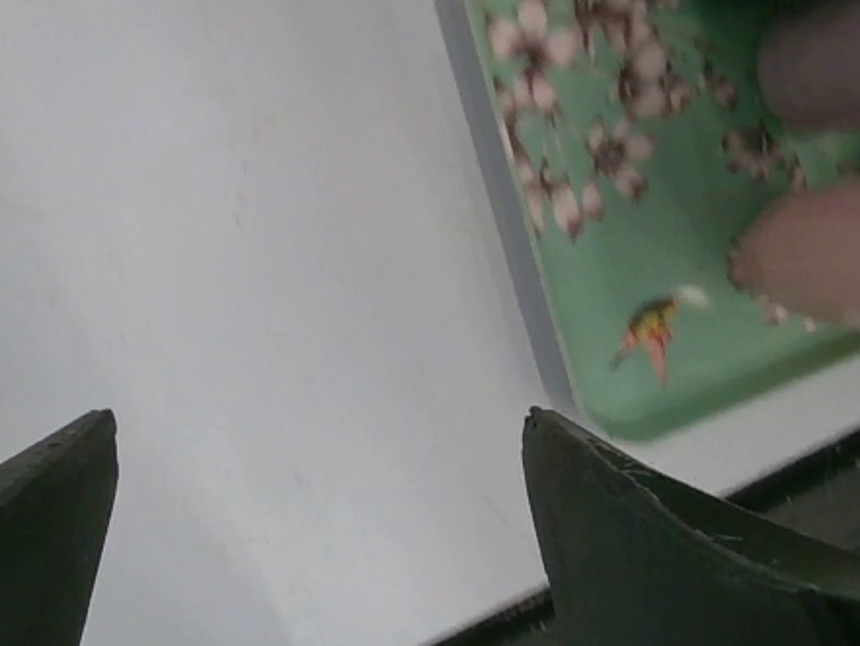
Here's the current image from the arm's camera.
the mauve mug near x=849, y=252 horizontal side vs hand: Right.
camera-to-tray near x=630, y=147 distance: 17.0 inches.
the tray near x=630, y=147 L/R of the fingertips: Right.
